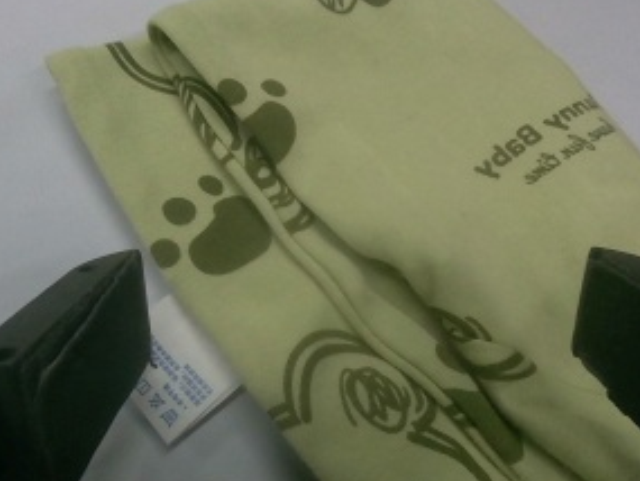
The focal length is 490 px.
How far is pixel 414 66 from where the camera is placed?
0.143 metres

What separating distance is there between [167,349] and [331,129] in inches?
2.75

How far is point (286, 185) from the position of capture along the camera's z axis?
0.411 feet

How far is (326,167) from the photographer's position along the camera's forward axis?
127 mm

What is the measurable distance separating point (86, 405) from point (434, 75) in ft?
0.402

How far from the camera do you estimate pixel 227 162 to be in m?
0.125

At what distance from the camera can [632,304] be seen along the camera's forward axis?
7.4 cm

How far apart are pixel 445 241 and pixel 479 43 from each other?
69 millimetres

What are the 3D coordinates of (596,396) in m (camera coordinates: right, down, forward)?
(0.058, 0.033, 0.103)

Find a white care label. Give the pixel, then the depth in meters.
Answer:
(178,394), 0.104 meters

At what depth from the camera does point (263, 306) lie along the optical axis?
0.110 meters

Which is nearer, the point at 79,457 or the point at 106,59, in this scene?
the point at 79,457

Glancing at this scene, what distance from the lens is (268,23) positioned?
13.8 centimetres

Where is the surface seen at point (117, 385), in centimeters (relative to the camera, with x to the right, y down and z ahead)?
(-3.3, 2.4, 8.0)

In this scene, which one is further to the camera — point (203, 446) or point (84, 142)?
point (84, 142)

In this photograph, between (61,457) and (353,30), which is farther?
(353,30)

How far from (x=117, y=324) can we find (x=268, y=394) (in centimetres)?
3.5

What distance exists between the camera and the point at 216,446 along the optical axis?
10.5 centimetres
